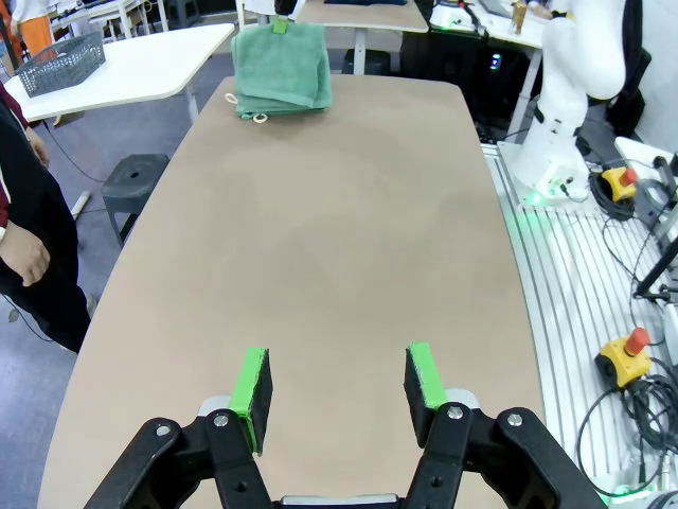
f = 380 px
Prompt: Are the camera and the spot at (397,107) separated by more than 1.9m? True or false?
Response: False

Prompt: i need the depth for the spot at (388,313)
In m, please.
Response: 0.479m

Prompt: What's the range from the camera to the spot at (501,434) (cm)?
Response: 9.2cm

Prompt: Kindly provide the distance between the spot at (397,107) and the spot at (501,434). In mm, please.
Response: 798mm

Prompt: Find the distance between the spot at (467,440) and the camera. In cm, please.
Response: 9.1cm

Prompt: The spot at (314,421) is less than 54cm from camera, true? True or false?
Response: True

